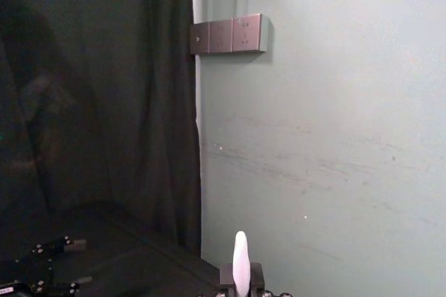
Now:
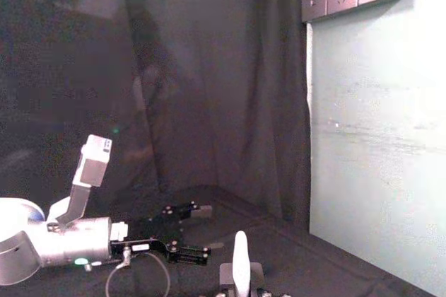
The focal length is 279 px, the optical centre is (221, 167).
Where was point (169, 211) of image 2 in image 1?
[40, 250]
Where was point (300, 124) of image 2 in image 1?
[190, 145]
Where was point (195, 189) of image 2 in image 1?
[87, 207]
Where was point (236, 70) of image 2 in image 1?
[128, 93]
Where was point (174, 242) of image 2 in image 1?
[40, 282]
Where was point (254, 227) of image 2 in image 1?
[137, 248]
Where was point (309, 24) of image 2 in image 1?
[197, 56]
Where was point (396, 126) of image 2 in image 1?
[263, 154]
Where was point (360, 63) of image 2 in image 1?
[237, 98]
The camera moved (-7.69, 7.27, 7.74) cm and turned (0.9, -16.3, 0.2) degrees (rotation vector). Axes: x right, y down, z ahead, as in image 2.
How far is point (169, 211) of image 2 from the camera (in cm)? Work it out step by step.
In image 1: (40, 250)
Lens distortion: small
Corrected for the turn = (40, 250) rotated by (-0.9, 16.3, -0.2) degrees = (137, 245)
Disparity in y = 245 − 211 = 34 px
Pixels from centre = 245 − 167 = 78 px
Depth = (focal length × move down − pixels from centre × move ahead) ÷ disparity = (279 × 7.27 − 78 × 7.74) ÷ 34 = (2028.33 − 603.72) ÷ 34 = 1424.61 ÷ 34 = 41.9 cm
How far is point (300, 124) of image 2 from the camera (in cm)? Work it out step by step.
In image 1: (190, 145)
Lens distortion: small
Corrected for the turn = (190, 145) rotated by (-0.9, 16.3, -0.2) degrees = (270, 149)
Disparity in x = 270 − 300 = -30 px
Pixels from centre = 270 − 221 = 49 px
Depth = (focal length × move right − pixels from centre × move ahead) ÷ disparity = (279 × (-7.69) − 49 × 7.74) ÷ (-30) = (-2145.51 − 379.26) ÷ (-30) = -2524.77 ÷ (-30) = 84.2 cm
